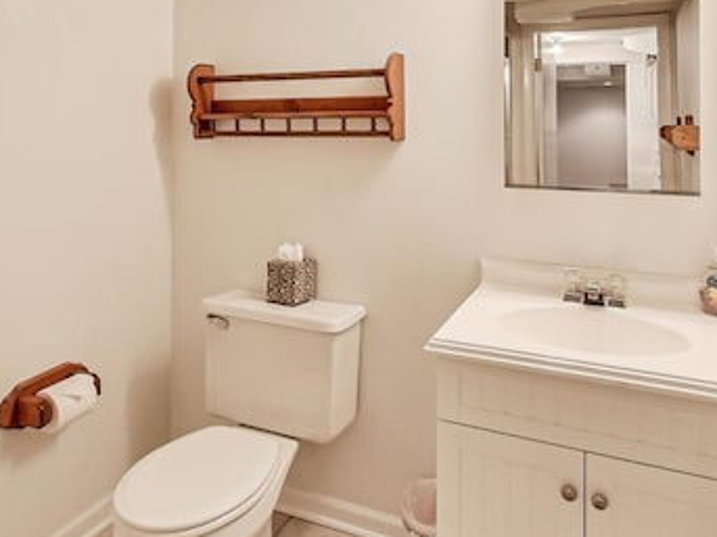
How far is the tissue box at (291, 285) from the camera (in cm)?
192.3
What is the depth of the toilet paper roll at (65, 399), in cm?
171.7
